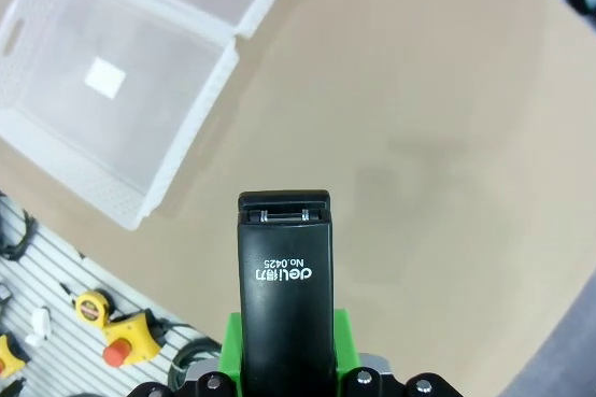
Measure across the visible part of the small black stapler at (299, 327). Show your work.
Actual size ≈ 2.6 cm
Opposite edges: (242, 327), (334, 327)
Size in the image = 334 − 242 = 92 px
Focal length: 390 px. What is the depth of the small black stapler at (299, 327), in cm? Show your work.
Depth = focal length × actual size / size in the image = 390 × 2.6 / 92 = 11.0 cm
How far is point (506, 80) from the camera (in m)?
0.36
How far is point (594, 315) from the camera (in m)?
1.30
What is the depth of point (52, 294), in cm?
65.2
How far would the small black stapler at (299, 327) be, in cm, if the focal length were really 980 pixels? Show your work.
Depth = focal length × actual size / size in the image = 980 × 2.6 / 92 = 27.7 cm
